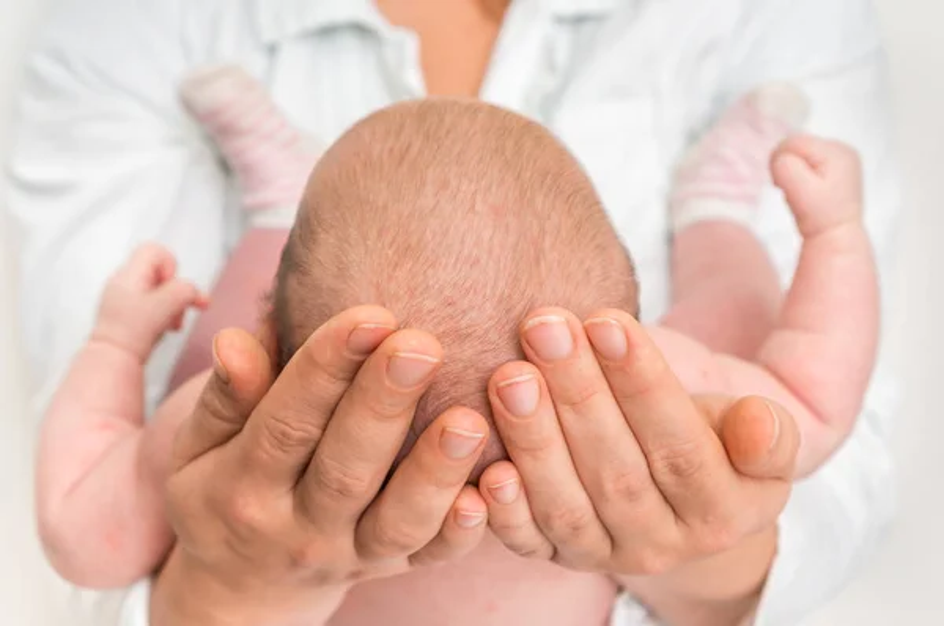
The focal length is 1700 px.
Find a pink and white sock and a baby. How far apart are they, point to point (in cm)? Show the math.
Pink and white sock: at (254, 142), depth: about 69.4 cm
Baby: at (460, 283), depth: about 44.7 cm
Difference in the image plane: about 10.6 cm
Depth difference = 69.4 - 44.7 = 24.7 cm
Total distance = sqrt(difference in the image plane^2 + depth difference^2) = sqrt(10.6^2 + 24.7^2) = 26.9 cm
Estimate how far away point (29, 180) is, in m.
0.714
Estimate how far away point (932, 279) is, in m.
0.754
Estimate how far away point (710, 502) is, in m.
0.453
